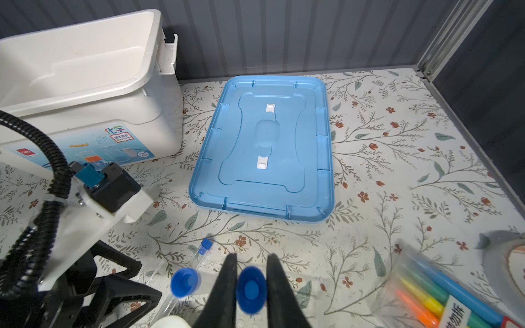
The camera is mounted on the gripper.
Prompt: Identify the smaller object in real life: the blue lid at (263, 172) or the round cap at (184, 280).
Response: the round cap

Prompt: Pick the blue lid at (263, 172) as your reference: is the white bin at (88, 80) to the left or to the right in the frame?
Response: left

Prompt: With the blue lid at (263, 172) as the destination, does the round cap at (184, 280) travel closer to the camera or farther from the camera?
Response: farther

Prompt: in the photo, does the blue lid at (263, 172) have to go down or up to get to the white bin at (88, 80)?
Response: up

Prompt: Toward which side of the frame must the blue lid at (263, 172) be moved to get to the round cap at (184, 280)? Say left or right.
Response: left

